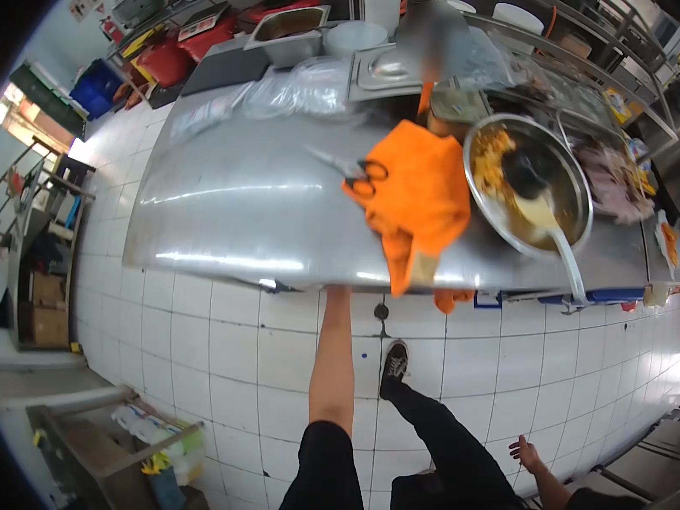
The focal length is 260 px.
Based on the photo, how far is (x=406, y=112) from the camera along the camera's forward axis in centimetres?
42.0

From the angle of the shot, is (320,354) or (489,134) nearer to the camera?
(489,134)

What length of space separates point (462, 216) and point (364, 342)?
94.9 centimetres

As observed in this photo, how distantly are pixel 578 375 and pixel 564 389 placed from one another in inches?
6.22

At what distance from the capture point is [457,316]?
114.5cm

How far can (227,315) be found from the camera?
4.197ft

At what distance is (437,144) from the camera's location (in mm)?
337

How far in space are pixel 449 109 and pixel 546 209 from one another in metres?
0.214

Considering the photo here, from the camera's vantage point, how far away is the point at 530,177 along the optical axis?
0.298m

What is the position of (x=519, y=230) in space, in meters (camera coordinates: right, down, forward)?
(0.282, -0.041, 0.339)

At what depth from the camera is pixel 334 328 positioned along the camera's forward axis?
48.0 centimetres

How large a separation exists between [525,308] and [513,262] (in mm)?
1059

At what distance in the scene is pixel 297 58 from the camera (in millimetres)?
451

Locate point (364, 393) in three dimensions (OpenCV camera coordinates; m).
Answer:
(0.108, 0.655, 1.103)

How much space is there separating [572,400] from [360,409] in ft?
4.435

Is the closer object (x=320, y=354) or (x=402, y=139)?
(x=402, y=139)

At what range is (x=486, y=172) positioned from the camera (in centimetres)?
33.6

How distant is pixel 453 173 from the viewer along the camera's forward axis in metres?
0.331

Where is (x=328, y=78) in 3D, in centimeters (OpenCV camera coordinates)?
(-2.8, -32.2, 39.6)

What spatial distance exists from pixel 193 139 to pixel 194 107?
9.7 cm
